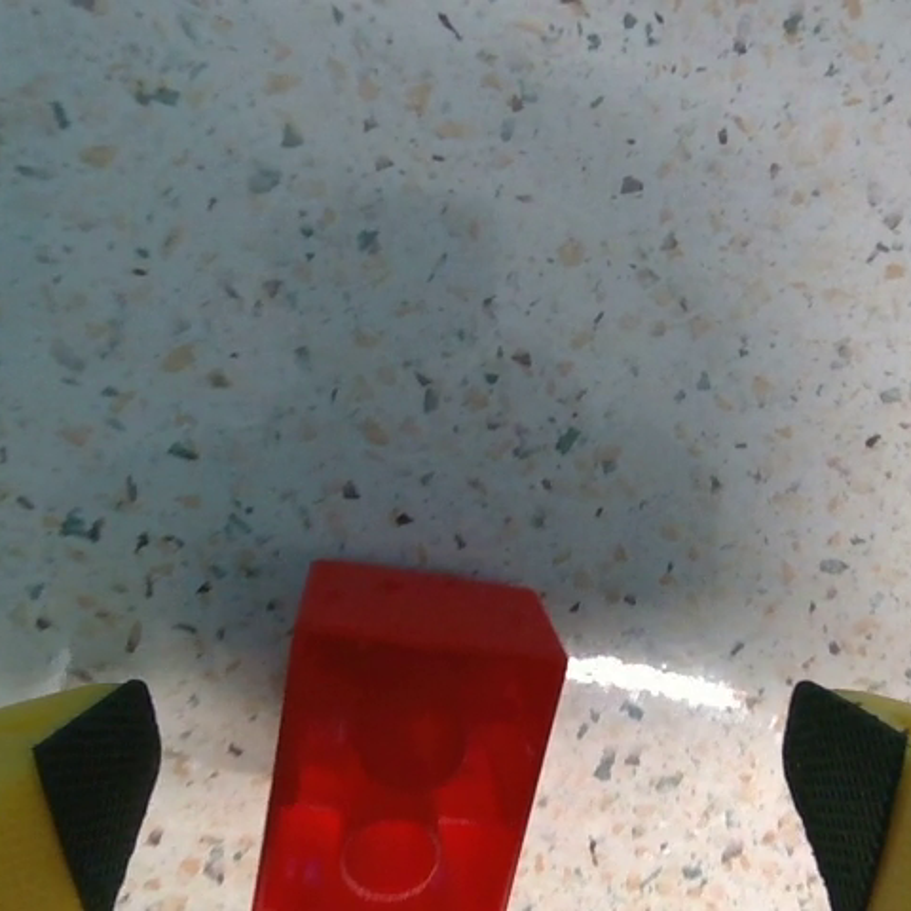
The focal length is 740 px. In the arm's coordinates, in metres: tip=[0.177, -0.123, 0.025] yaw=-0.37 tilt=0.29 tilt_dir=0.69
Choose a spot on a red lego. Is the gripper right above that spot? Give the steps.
Red lego: at (416, 739)
Spot straight below the gripper: (471, 725)
Offset right in the picture ≈ -0.007 m
Offset up in the picture ≈ 0.002 m
Picture right, in the arm's axes = (cos(yaw), sin(yaw)) = (cos(-0.37), sin(-0.37)) = (0.932, -0.362)
Picture up, in the arm's axes = (-sin(yaw), cos(yaw)) = (0.362, 0.932)
Move = offset right * picture right + offset up * picture up = -0.007 * (0.932, -0.362) + 0.002 * (0.362, 0.932) = (-0.006, 0.004) m
Target = tip + move = (0.177, -0.123) + (-0.006, 0.004) = (0.171, -0.119) m
Length of the move = sqrt((-0.006)^2 + 0.004^2) = 0.007 m
Lined up (within 0.02 m)? 0.007 < 0.02, so yes
